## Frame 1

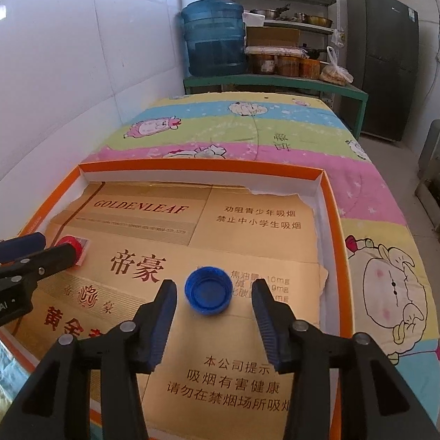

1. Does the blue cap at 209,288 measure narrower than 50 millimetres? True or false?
true
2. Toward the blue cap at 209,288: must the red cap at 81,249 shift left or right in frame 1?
right
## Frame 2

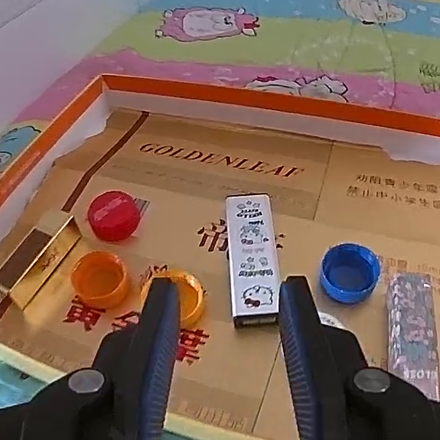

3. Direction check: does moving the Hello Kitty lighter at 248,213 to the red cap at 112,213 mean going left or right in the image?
left
